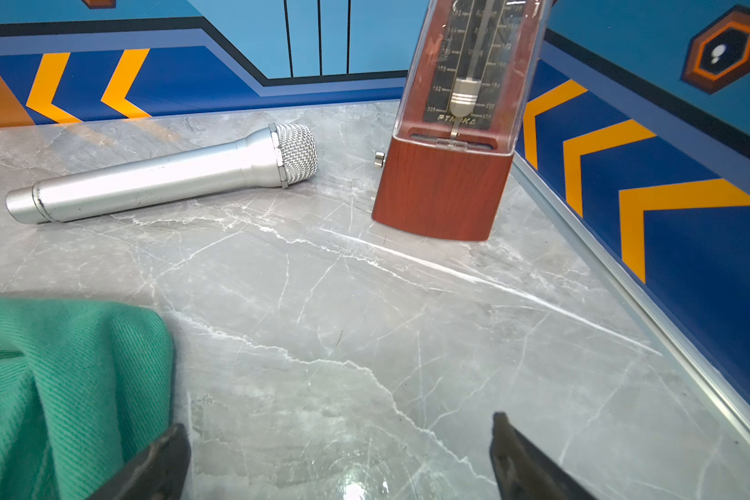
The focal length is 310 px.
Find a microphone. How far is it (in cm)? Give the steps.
Location: (272, 159)
Edges: (17, 220), (314, 146)
Apparent size = √((314 − 17)² + (220 − 146)²) = 306 px
Physical size ≈ 23.3 cm
Depth = focal length × physical size / apparent size = 310 × 23.3 / 306 = 23.6 cm
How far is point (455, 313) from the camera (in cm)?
20.3
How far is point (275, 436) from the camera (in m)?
0.157
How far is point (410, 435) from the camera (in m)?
0.158
